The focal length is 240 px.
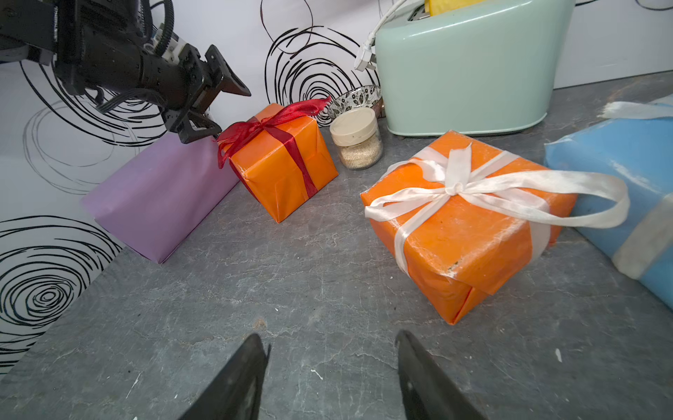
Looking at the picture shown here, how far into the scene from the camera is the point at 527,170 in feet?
0.660

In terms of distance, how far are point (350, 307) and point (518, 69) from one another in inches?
12.91

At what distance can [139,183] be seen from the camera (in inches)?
16.14

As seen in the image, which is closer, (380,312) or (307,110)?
(380,312)

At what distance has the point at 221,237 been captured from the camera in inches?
17.59

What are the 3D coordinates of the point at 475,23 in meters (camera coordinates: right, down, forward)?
(0.166, -0.197, 0.266)

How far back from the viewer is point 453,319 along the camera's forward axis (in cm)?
21.4

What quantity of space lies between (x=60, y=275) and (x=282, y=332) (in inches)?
23.33

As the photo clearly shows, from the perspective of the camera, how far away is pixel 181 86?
0.313 meters

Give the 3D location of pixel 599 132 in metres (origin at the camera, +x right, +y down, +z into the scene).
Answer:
(0.236, -0.063, 0.205)

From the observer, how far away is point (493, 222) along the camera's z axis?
0.612 feet

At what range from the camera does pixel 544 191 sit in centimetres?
18.4

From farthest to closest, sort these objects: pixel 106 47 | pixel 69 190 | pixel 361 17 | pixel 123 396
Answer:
pixel 69 190
pixel 361 17
pixel 123 396
pixel 106 47

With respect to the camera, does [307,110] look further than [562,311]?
Yes

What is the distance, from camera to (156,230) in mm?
435

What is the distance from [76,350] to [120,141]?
45.7 cm

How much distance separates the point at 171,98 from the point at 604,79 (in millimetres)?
646

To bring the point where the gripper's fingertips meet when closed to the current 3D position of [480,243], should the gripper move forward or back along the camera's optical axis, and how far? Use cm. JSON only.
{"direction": "forward", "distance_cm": 8.6}

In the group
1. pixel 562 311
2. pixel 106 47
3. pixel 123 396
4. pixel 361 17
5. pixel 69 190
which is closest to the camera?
pixel 562 311

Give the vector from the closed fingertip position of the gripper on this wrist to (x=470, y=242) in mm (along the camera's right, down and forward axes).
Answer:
(111, -27, 89)

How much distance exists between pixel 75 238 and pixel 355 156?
660 mm

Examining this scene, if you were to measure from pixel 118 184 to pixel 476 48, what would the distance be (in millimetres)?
598

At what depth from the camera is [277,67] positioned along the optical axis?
58.2 centimetres

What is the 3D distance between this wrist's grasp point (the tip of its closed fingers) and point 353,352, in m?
0.168

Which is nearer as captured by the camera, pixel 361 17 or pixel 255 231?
pixel 255 231

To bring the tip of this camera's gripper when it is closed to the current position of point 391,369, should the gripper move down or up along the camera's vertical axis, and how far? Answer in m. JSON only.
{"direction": "down", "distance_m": 0.088}

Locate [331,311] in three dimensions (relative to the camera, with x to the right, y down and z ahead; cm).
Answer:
(0.3, 11.1, 27.4)
